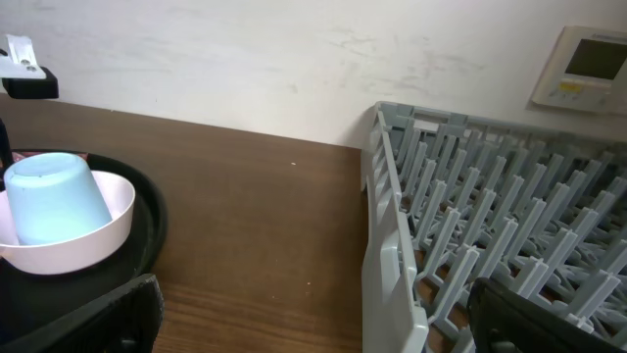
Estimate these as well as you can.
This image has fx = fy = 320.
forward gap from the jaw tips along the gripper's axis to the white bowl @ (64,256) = 137 millimeters.
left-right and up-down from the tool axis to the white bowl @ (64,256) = Left: 206 millimeters and down: 99 millimeters.
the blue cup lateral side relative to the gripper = Left.
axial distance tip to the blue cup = 150 millimeters.
